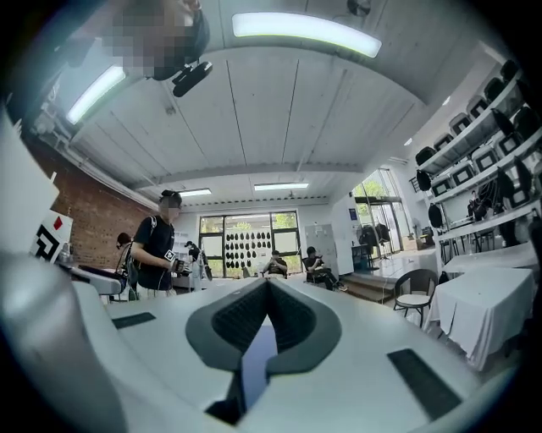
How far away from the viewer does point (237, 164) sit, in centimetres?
248.9 cm
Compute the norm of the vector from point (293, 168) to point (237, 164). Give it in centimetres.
115.7 cm
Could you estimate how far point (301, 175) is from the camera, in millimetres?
3050 mm
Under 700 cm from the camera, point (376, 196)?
yes
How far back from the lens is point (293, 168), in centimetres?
255.2 cm
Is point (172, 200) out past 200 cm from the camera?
no
